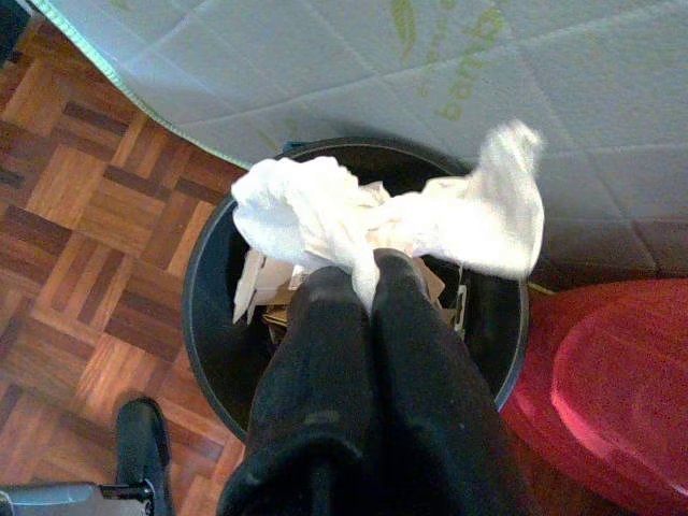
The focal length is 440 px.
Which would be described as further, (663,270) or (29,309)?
(29,309)

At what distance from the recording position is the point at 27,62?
0.802 metres

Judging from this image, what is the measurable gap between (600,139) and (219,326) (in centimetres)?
35.5

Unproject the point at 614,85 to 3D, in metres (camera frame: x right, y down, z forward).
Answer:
(0.142, -0.089, 0.228)

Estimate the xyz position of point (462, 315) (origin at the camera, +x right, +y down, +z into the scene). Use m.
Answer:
(0.125, 0.065, 0.460)

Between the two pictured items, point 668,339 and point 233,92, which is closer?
point 668,339

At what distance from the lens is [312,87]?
1.185 ft

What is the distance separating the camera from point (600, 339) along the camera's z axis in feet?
1.041

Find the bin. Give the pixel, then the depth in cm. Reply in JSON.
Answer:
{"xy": [211, 323], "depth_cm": 41.3}

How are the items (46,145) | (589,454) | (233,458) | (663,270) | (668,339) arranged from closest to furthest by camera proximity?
(668,339) → (589,454) → (663,270) → (233,458) → (46,145)

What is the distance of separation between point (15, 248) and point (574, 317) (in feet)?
2.721

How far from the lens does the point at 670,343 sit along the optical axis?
0.264 metres

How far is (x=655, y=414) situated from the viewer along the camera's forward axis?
0.887 ft

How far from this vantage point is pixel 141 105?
625 millimetres

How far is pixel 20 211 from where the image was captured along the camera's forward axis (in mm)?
740

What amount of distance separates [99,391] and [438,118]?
0.650 metres

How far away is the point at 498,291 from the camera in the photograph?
1.358ft

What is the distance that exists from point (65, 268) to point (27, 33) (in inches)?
18.36
